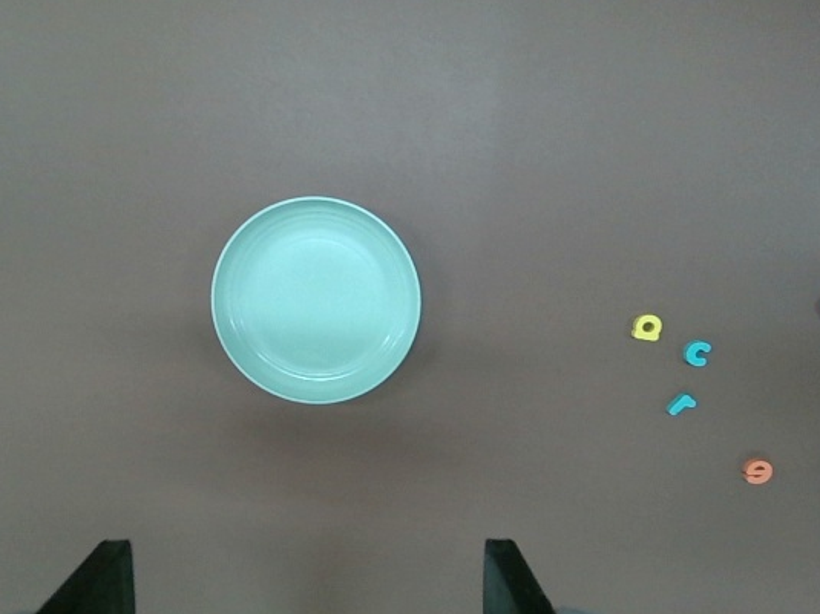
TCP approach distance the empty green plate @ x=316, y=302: 0.424 metres
